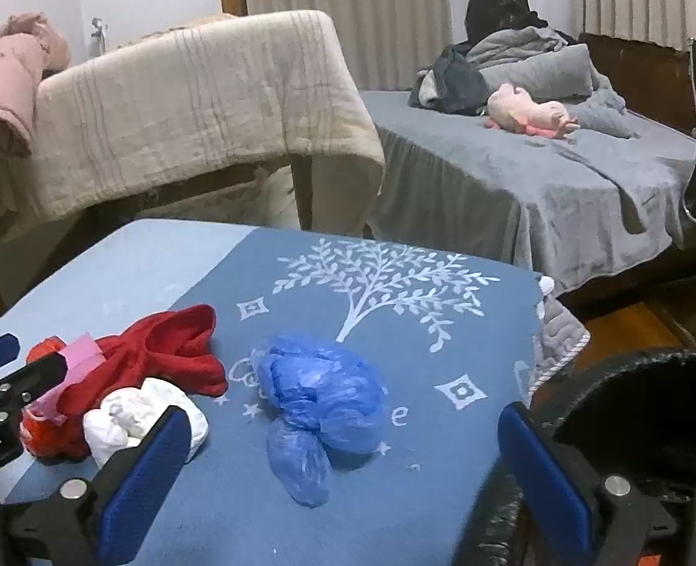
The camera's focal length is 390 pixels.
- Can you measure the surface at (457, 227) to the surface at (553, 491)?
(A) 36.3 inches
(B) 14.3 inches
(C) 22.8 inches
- (A)
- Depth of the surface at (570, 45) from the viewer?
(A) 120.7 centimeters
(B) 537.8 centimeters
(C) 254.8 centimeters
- (A)
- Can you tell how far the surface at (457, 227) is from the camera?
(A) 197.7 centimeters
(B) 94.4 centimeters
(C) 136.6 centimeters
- (B)
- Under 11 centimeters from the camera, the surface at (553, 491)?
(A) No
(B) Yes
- (B)
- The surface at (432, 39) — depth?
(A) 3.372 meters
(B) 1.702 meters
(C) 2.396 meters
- (C)
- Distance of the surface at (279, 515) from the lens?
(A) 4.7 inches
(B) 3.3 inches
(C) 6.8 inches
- (C)
